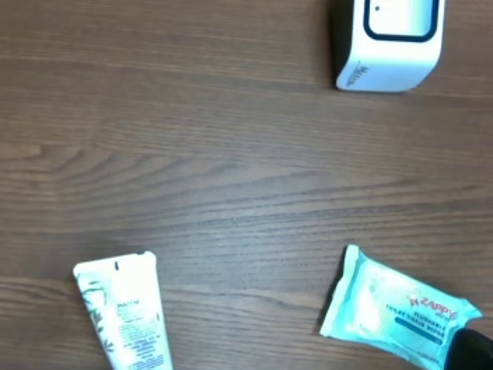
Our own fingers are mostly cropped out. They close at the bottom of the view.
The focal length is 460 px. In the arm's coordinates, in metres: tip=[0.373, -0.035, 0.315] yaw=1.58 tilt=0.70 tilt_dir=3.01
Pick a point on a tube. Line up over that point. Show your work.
Tube: pixel (115, 281)
Spot straight below the gripper: (153, 315)
Offset right in the picture ≈ -0.034 m
Offset up in the picture ≈ 0.028 m
Picture right, in the arm's axes = (cos(yaw), sin(yaw)) = (cos(1.58), sin(1.58)) = (-0.009, 1.000)
Picture up, in the arm's axes = (-sin(yaw), cos(yaw)) = (-1.000, -0.009)
Move = offset right · picture right + offset up · picture up = -0.034 · (-0.009, 1.000) + 0.028 · (-1.000, -0.009) = (-0.028, -0.034) m
New position = tip + move = (0.373, -0.035) + (-0.028, -0.034) = (0.345, -0.069) m
Length of the move = √((-0.028)² + (-0.034)²) = 0.044 m
Lined up already (within 0.02 m)? 0.044 ≥ 0.02, so no
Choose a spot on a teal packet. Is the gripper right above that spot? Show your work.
Teal packet: pixel (391, 313)
Spot straight below the gripper: (153, 315)
Offset right in the picture ≈ 0.216 m
Offset up in the picture ≈ 0.003 m
Picture right, in the arm's axes = (cos(yaw), sin(yaw)) = (cos(1.58), sin(1.58)) = (-0.009, 1.000)
Picture up, in the arm's axes = (-sin(yaw), cos(yaw)) = (-1.000, -0.009)
Move = offset right · picture right + offset up · picture up = 0.216 · (-0.009, 1.000) + 0.003 · (-1.000, -0.009) = (-0.005, 0.216) m
New position = tip + move = (0.373, -0.035) + (-0.005, 0.216) = (0.368, 0.181) m
Length of the move = √((-0.005)² + 0.216²) = 0.216 m
Lined up (within 0.02 m)? 0.216 ≥ 0.02, so no
